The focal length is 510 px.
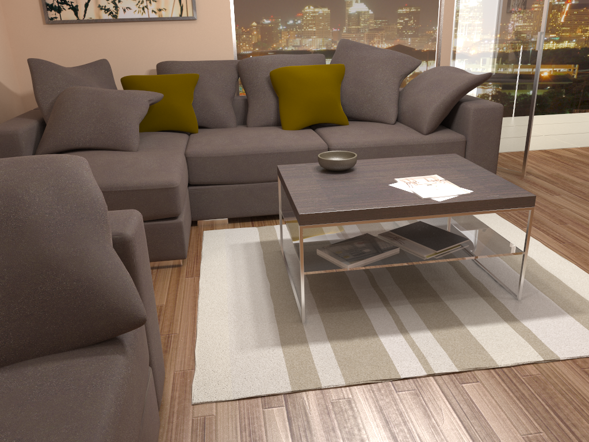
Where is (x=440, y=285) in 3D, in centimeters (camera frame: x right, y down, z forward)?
(78, 34, 272)

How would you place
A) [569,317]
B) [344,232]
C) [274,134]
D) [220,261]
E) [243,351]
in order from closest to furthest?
[243,351], [569,317], [344,232], [220,261], [274,134]

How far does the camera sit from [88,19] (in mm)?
4344

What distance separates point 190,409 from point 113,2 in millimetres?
3726

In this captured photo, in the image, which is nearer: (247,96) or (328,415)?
(328,415)

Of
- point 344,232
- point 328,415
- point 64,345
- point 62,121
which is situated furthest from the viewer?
point 62,121

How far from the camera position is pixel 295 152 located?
354cm

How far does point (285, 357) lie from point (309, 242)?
0.68m

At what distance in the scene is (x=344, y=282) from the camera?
2788mm

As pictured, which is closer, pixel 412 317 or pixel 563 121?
pixel 412 317

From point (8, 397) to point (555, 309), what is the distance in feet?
7.60

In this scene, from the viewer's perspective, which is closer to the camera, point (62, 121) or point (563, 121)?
point (62, 121)

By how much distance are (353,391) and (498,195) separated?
1.13m

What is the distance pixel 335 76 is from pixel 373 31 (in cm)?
101

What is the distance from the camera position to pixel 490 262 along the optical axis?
117 inches

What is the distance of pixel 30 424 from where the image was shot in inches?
41.9

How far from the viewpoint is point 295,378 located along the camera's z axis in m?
2.04

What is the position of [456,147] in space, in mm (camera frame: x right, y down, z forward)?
(1182, -533, 3710)

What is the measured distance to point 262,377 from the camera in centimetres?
205

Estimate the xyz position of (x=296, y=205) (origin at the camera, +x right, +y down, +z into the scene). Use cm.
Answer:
(1, -7, 233)

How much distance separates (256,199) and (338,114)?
1018 millimetres

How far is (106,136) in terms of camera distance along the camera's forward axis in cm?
335

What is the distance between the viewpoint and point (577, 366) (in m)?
2.07
